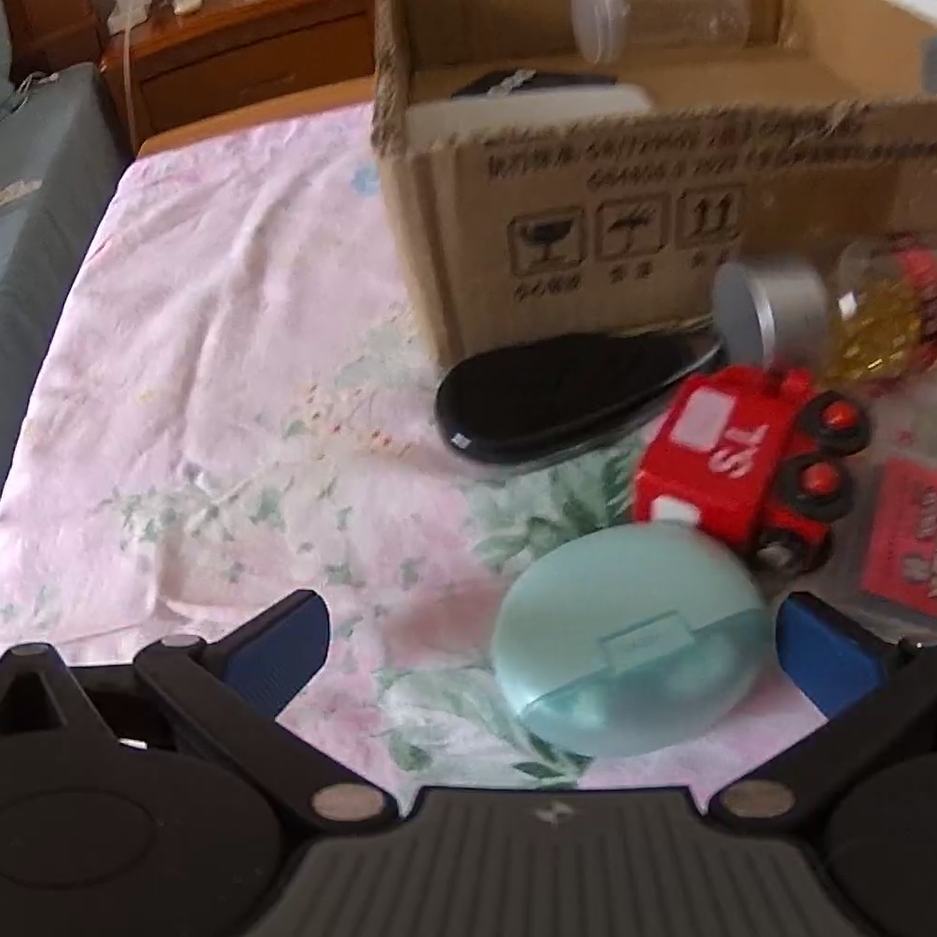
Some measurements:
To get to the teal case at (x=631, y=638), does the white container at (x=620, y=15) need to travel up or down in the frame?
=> Down
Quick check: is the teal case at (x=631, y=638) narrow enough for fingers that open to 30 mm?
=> No
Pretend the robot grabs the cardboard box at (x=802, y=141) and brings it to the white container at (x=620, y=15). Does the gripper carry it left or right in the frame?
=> Left
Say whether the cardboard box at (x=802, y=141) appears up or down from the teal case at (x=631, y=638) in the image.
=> Up
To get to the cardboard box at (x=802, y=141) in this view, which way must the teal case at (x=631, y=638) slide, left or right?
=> Right
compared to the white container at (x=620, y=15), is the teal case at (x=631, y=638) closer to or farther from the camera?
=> Closer
